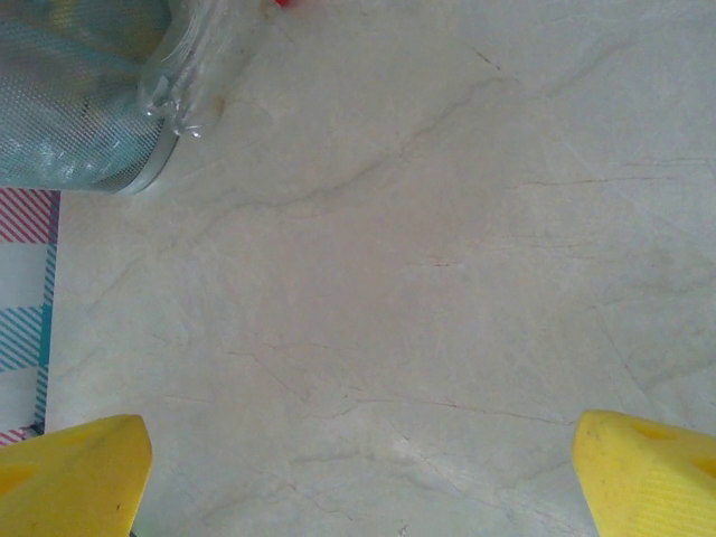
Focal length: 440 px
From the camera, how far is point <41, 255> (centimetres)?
About 59.2 cm.
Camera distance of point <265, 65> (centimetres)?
That's 33.2 cm.
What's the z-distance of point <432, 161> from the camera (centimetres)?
It's about 25.6 cm away.
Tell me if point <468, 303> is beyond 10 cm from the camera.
yes
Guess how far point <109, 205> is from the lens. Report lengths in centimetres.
47.0 cm, roughly.
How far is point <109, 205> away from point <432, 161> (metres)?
roughly 0.376 m
